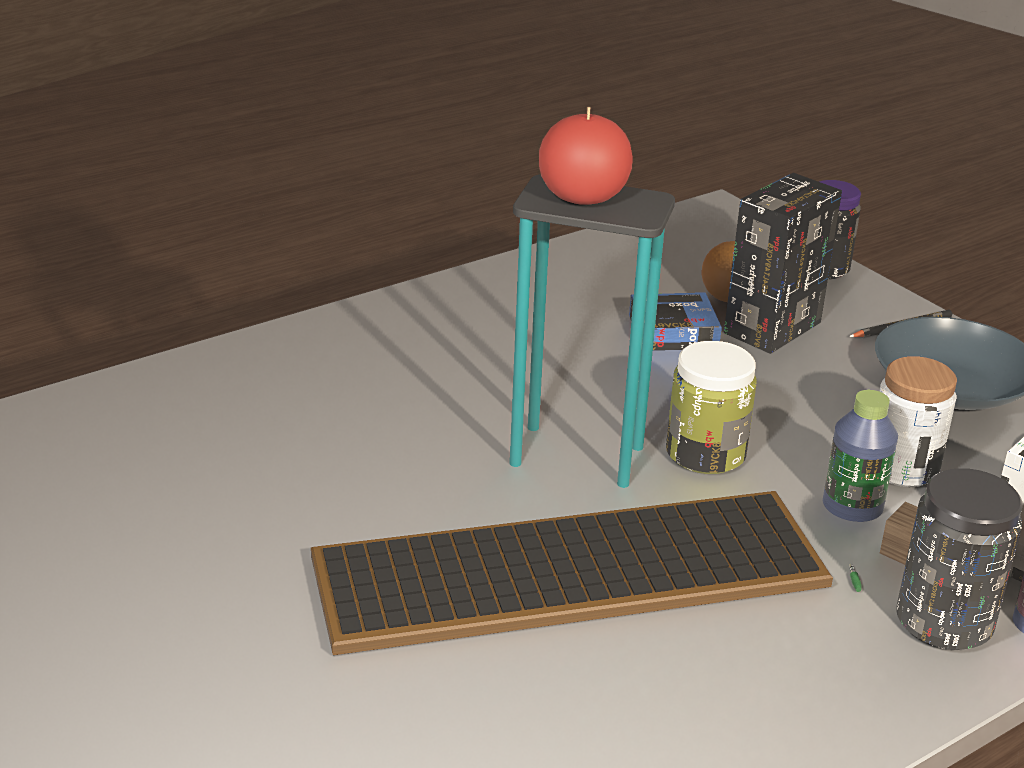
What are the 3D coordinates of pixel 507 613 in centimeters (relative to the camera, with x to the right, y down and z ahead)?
(-0.4, 18.9, 128.3)

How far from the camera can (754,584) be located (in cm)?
132.7

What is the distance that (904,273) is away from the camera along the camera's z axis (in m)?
3.252

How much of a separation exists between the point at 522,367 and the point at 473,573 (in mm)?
211

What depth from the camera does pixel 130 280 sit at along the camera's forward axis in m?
3.105

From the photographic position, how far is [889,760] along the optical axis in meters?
1.176

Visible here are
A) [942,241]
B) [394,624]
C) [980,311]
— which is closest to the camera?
[394,624]

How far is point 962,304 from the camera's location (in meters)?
3.145

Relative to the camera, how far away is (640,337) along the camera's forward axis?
4.524 feet

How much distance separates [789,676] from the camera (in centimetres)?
125.1

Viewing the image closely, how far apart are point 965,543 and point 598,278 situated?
69.6 cm

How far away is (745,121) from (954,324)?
2.323m

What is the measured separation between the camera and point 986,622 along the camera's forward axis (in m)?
1.269

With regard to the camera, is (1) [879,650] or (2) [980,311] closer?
(1) [879,650]

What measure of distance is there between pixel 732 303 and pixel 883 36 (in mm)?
3095

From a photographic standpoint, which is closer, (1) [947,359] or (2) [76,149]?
(1) [947,359]

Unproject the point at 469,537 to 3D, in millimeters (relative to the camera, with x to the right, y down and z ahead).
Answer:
(-37, 135, 1363)
